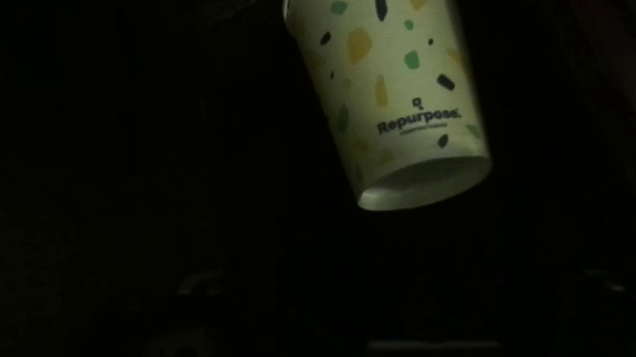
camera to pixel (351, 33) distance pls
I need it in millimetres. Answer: The distance from the camera to pixel (351, 33) is 205 millimetres.
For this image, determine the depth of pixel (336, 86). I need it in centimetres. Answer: From the viewpoint of this photo, pixel (336, 86) is 20.7 centimetres away.
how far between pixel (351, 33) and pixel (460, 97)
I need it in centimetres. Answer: The 3D distance between pixel (351, 33) and pixel (460, 97) comes to 5.6 centimetres.
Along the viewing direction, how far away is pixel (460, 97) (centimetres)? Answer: In camera coordinates, pixel (460, 97) has a depth of 19.4 centimetres.
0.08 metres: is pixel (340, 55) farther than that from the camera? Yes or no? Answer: Yes
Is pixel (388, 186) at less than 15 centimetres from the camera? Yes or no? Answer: No
